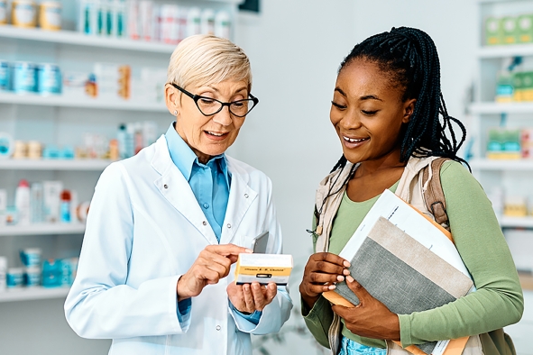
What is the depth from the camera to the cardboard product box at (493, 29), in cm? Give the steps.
Edges: (492, 16), (493, 44)
Actual span across the view ≈ 18.4 cm
Span in the image = √((493 − 492)² + (44 − 16)²) = 28 px
Focal length ≈ 620 px
Depth = focal length × actual span ÷ span in the image = 620 × 18.4 ÷ 28 = 407.4 cm
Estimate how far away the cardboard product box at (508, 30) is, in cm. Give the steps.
Edges: (508, 16), (509, 44)
Actual span across the view ≈ 18.0 cm
Span in the image = √((509 − 508)² + (44 − 16)²) = 28 px
Depth = focal length × actual span ÷ span in the image = 620 × 18.0 ÷ 28 = 398.6 cm
